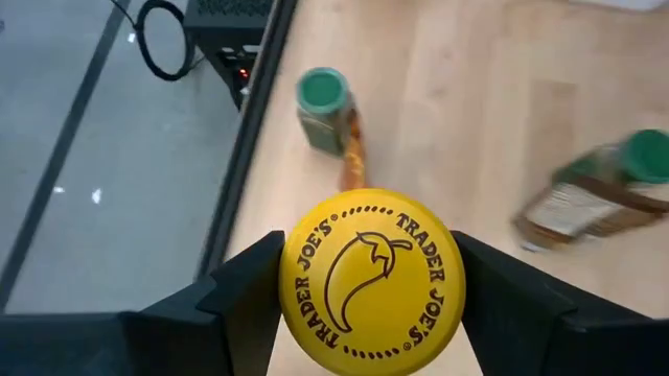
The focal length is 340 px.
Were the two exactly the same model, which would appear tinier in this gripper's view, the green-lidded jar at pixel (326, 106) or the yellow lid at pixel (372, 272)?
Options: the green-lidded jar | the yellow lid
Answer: the green-lidded jar
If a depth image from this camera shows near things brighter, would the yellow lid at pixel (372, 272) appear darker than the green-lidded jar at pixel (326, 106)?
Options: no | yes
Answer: no
